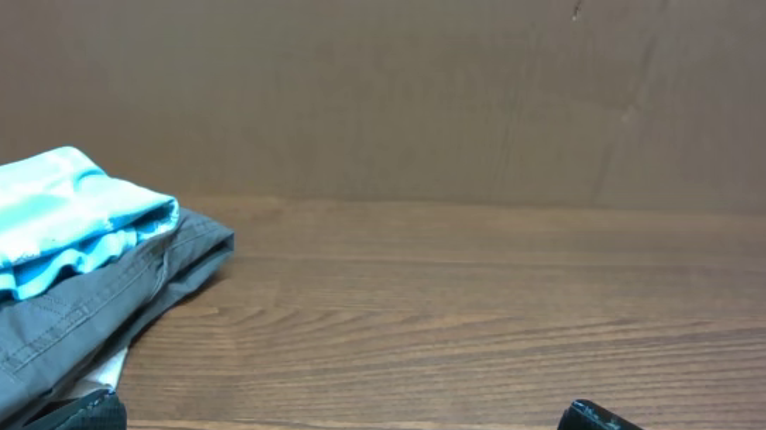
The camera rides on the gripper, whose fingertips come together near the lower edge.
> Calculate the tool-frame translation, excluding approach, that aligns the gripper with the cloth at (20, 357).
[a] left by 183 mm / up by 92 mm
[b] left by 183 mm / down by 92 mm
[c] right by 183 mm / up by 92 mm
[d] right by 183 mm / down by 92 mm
b
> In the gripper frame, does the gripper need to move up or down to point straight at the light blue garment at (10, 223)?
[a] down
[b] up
a
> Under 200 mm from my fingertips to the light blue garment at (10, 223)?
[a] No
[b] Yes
a
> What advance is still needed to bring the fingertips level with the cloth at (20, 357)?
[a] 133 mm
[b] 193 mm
a
